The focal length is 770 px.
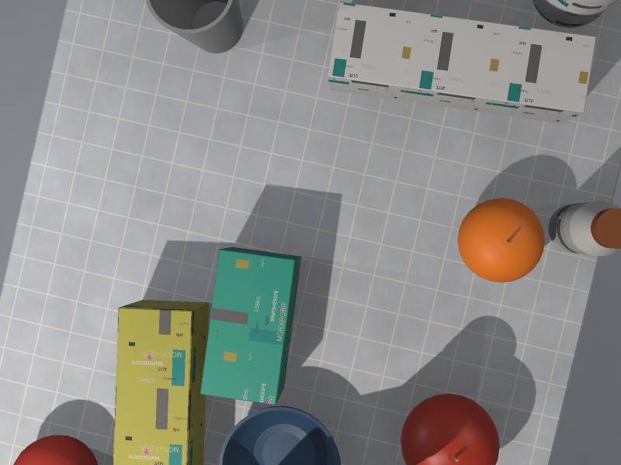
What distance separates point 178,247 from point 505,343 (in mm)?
309

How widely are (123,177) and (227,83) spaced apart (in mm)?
129

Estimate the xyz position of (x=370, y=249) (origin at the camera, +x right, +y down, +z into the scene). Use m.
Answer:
(0.054, 0.016, 0.696)

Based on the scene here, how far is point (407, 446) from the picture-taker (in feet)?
2.093

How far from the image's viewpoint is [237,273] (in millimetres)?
633

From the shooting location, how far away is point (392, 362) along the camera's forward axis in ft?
2.280

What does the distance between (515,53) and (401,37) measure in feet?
0.302

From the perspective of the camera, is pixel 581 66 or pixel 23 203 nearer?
pixel 581 66

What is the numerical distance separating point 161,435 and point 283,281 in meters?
0.162

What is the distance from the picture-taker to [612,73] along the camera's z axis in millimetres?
681

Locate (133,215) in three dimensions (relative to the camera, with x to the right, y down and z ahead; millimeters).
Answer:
(-163, -15, 709)

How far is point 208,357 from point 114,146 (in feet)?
0.722

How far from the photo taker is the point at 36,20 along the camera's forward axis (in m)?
1.569

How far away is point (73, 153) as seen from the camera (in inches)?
28.06

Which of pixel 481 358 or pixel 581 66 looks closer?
pixel 581 66

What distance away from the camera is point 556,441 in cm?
150.7

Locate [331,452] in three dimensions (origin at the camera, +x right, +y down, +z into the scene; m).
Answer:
(0.018, 0.193, 0.675)

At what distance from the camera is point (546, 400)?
687 millimetres

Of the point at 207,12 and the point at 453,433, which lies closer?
the point at 453,433

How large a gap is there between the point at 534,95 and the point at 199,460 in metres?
0.425

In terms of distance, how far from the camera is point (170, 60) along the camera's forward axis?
706 mm
